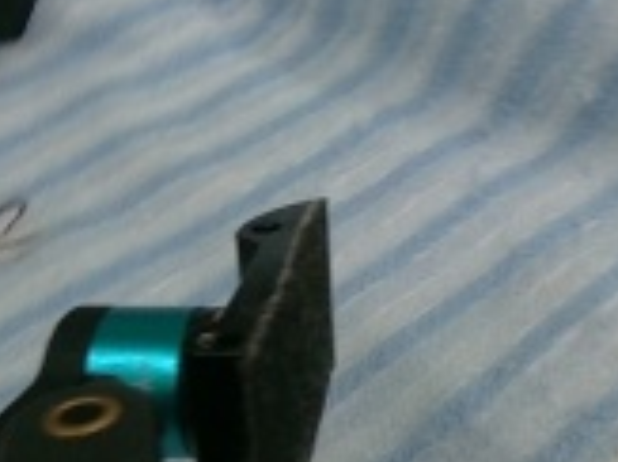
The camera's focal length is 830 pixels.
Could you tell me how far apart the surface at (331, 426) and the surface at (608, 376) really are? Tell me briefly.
Roughly 5.4 centimeters in a straight line.
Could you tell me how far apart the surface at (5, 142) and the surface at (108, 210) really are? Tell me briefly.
Roughly 4.2 centimeters in a straight line.
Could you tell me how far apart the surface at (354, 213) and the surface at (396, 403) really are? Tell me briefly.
Roughly 5.0 centimeters in a straight line.
